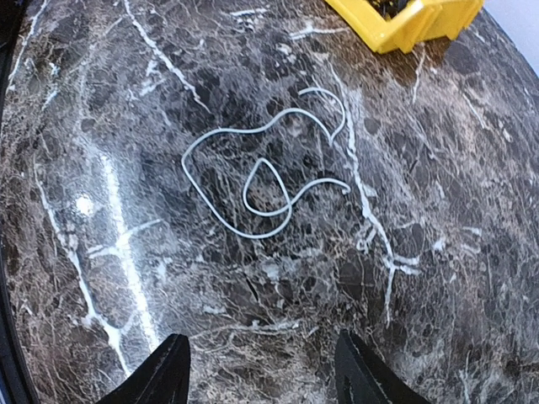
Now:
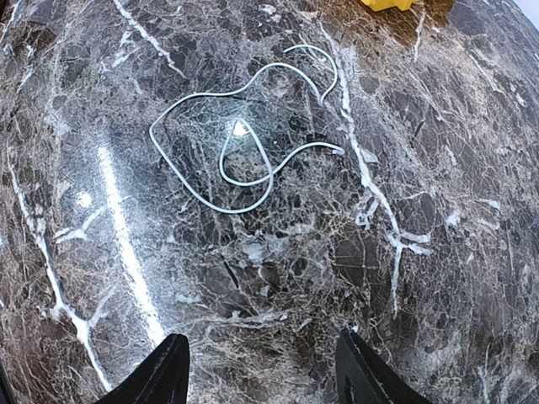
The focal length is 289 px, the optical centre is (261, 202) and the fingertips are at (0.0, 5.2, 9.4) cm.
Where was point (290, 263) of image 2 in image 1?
[301, 280]
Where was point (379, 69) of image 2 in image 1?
[381, 111]
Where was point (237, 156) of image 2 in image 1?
[258, 189]
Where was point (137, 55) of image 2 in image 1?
[164, 86]
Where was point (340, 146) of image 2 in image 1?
[345, 183]
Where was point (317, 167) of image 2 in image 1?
[326, 200]
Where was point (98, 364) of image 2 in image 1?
[128, 367]
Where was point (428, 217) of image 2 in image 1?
[417, 243]
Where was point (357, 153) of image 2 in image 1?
[360, 188]
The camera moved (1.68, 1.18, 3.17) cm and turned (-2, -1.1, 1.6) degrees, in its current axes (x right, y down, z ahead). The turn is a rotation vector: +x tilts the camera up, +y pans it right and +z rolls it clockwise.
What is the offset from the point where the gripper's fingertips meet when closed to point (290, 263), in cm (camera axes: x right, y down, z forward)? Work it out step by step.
Match in image 1: (301, 280)
Lens distortion: too large to triangulate
Estimated depth ≈ 16.7 cm
Right of the camera = (x - centre x) · depth / focal length = (290 - 261) · 16.7 / 289 = 1.7 cm
Down from the camera = (y - centre y) · depth / focal length = (263 - 202) · 16.7 / 289 = 3.5 cm
Offset = (right, down, depth) - fingertips = (1.7, 3.5, 16.7) - (0.0, 5.2, 9.4) = (1.7, -1.7, 7.3) cm
Would closing now pinch that exact spot? no
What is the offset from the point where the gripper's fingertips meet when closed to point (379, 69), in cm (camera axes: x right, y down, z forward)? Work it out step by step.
Match in image 1: (381, 111)
Lens distortion: too large to triangulate
Estimated depth ≈ 19.6 cm
Right of the camera ≈ 9.2 cm
Down from the camera ≈ -10.4 cm
Offset = (right, down, depth) - fingertips = (9.2, -10.4, 19.6) - (0.0, 5.2, 9.4) = (9.2, -15.6, 10.2) cm
Would closing now pinch that exact spot? no
